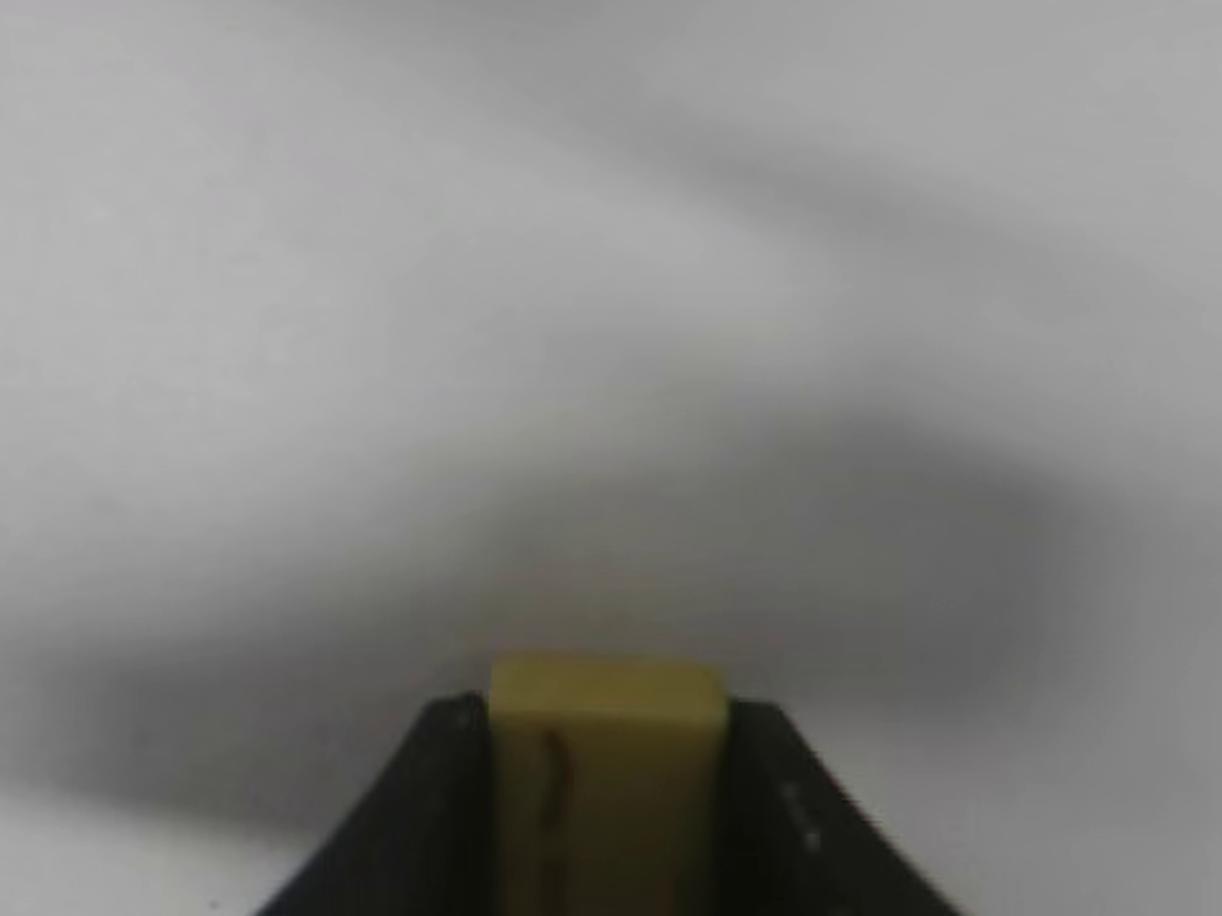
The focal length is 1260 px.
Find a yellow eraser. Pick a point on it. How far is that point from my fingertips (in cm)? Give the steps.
Where the fingertips would meet: pixel (597, 795), depth ≈ 12.0 cm
Yellow eraser: pixel (600, 852), depth ≈ 10.7 cm
Ahead = object depth − fingertip depth = 10.7 − 12.0 = -1.3 cm
Right of the fingertips ≈ 0.0 cm
Down from the fingertips ≈ 0.1 cm
Total distance = √(ahead² + right² + down²) = √((-1.3)² + 0.0² + 0.1²) = 1.3 cm
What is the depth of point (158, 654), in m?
0.117
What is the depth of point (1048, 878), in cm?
12.9
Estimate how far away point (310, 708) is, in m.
0.119
